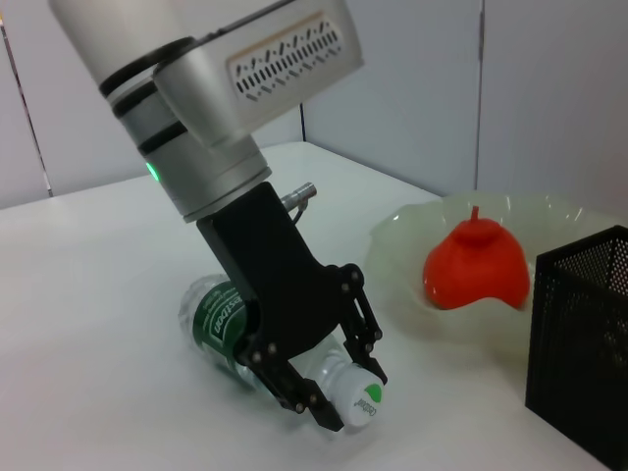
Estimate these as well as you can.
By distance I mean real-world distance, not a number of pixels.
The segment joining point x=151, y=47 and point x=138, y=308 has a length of 318 millimeters.
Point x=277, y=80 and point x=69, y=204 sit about 624 millimeters from each other.
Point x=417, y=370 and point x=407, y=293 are 57 millimeters apart.
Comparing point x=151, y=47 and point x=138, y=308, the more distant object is point x=138, y=308.
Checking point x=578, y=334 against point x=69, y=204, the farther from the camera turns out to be point x=69, y=204.
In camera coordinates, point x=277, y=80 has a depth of 260 millimeters.
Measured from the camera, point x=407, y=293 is 451 millimeters away.
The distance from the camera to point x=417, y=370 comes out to 439 millimeters.
